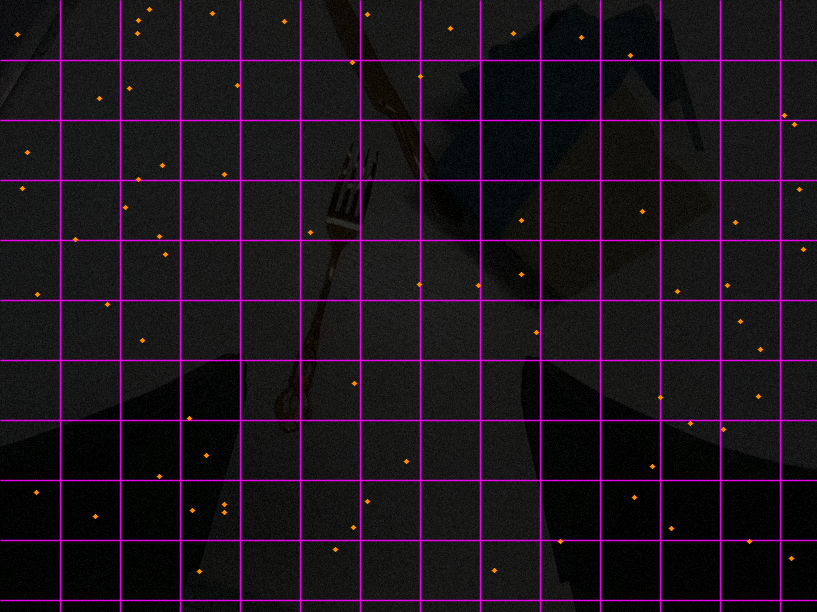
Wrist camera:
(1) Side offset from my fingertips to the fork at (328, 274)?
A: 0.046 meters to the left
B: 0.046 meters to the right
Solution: A
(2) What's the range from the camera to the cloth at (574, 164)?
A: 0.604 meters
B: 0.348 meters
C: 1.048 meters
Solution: B
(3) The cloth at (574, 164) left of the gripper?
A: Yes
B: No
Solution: B
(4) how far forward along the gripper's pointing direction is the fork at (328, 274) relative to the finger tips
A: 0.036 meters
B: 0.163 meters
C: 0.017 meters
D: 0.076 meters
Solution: B
